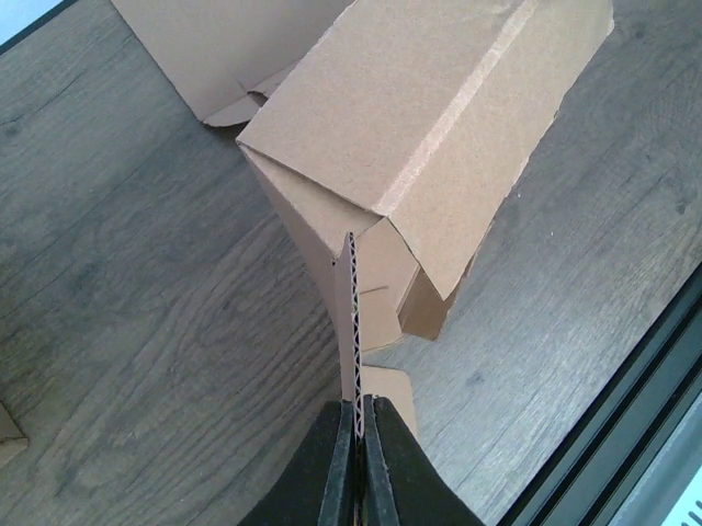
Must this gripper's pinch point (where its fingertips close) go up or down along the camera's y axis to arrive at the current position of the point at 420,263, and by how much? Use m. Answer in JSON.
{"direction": "up", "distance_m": 0.036}

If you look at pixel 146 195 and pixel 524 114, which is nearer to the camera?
pixel 524 114

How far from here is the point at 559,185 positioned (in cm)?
43.3

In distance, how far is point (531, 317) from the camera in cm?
39.8

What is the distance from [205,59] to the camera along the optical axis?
0.47 metres

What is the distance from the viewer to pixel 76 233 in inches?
16.66

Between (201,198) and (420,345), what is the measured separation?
0.26 metres

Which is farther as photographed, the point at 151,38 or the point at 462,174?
the point at 151,38

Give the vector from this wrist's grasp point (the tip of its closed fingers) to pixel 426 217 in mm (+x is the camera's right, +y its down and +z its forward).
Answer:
(24, -52, 56)

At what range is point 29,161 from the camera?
44.5 centimetres

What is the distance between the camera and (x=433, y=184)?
148 mm

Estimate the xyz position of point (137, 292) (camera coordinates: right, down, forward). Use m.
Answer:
(-0.208, 0.024, 0.407)

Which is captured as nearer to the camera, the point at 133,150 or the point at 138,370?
the point at 138,370

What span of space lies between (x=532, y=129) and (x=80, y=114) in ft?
1.56

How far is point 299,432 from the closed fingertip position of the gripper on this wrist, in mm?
298

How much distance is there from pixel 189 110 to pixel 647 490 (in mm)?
564

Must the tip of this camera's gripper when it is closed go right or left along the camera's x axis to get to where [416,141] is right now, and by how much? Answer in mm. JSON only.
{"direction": "right", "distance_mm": 20}

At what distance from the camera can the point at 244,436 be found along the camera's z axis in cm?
37.2

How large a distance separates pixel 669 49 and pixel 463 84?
0.49 m

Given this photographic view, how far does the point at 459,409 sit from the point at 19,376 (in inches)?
15.68

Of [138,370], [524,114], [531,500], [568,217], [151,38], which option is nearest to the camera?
[524,114]

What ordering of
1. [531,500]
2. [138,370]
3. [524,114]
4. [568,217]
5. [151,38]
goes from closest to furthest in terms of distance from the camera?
[524,114] → [531,500] → [138,370] → [568,217] → [151,38]

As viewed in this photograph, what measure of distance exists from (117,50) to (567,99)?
50.3 centimetres

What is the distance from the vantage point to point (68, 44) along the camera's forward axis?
19.09 inches

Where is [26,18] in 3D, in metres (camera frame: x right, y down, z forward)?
(-0.387, -0.293, 0.502)

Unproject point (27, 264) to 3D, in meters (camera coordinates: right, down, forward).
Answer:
(-0.320, -0.002, 0.415)

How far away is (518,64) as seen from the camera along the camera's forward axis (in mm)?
165
